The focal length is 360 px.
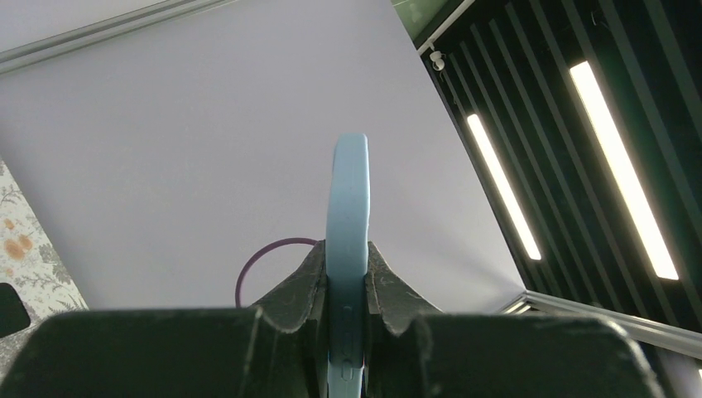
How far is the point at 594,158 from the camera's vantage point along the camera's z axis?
1994 mm

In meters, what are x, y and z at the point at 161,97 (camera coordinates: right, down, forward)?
(-0.428, -0.236, 0.791)

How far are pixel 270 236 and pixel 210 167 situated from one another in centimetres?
20.7

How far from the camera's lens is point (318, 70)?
2.864 feet

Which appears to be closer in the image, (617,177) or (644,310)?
(617,177)

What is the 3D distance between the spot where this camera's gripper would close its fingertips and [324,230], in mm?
718

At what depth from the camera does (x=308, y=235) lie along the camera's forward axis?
0.854m

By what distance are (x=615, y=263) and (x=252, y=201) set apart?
7.788 feet

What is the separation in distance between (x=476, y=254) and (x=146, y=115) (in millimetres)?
870

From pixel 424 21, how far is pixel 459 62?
1.428ft

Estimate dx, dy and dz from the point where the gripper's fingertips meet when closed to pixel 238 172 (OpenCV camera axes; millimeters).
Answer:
(-263, -90, 674)

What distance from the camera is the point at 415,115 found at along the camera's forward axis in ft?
3.033

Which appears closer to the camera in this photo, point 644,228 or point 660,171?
point 660,171

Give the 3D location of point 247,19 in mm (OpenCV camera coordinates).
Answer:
(-251, -435, 840)

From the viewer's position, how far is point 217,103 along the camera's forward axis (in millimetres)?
819

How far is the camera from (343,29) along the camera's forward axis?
892 mm

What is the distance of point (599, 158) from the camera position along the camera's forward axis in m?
1.911

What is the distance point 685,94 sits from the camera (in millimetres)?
1454

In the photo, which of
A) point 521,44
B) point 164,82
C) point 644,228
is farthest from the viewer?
point 521,44

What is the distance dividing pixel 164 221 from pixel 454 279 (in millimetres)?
716

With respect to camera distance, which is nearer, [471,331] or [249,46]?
[471,331]

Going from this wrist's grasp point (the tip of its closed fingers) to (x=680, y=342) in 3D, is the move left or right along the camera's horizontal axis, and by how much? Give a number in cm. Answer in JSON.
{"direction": "right", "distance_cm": 56.4}

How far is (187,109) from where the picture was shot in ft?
2.635

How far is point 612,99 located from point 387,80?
1.373 m

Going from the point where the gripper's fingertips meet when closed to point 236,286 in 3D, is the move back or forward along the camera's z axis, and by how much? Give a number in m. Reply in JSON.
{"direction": "forward", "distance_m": 0.661}

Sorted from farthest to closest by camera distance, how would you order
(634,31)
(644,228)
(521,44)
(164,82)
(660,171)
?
(521,44) > (644,228) > (660,171) > (634,31) > (164,82)

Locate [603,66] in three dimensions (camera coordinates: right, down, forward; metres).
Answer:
(1.167, -0.633, 1.641)
